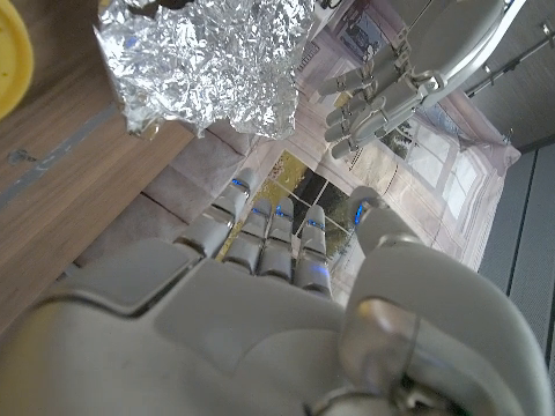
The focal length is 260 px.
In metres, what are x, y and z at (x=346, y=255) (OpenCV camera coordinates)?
(0.160, 0.102, 0.579)

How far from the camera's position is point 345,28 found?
2.778 feet

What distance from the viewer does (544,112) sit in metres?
1.559

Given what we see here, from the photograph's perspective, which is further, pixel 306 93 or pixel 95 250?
pixel 306 93

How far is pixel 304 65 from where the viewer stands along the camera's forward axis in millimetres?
723

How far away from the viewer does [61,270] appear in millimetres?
441

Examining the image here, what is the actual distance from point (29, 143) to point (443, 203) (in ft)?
2.731

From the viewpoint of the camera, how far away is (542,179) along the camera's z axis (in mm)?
1542

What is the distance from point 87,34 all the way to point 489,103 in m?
2.239

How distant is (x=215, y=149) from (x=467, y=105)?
94.1cm

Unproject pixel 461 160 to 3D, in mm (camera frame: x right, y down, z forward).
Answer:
(570, -137, 762)

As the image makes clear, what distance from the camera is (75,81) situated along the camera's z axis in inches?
8.63

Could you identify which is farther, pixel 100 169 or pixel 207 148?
pixel 207 148

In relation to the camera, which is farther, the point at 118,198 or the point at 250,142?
the point at 250,142

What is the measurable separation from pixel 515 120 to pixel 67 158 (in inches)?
93.26

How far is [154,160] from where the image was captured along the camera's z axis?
46.9 centimetres

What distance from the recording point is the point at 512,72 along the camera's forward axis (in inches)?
59.17
